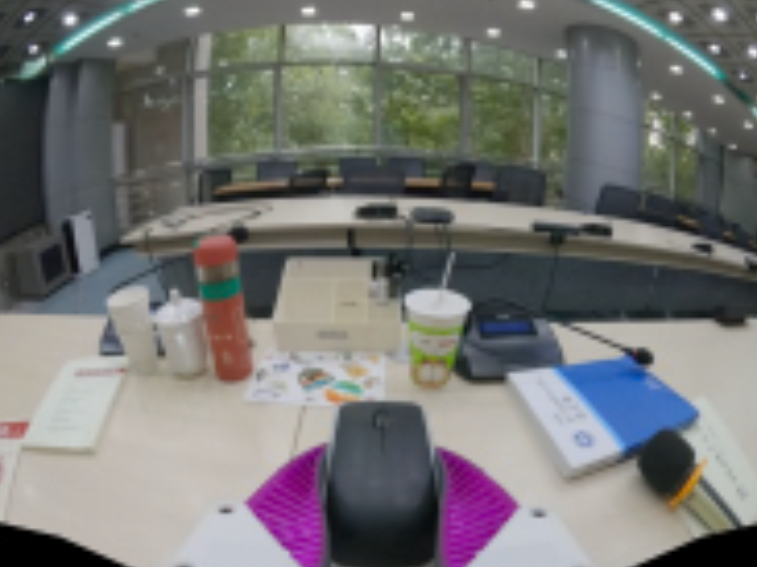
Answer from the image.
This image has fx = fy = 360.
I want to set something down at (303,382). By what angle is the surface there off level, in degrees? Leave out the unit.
3

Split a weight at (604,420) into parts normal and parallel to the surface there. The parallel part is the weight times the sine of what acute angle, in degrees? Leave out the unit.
2

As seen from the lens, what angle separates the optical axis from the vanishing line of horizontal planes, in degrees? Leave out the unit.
21

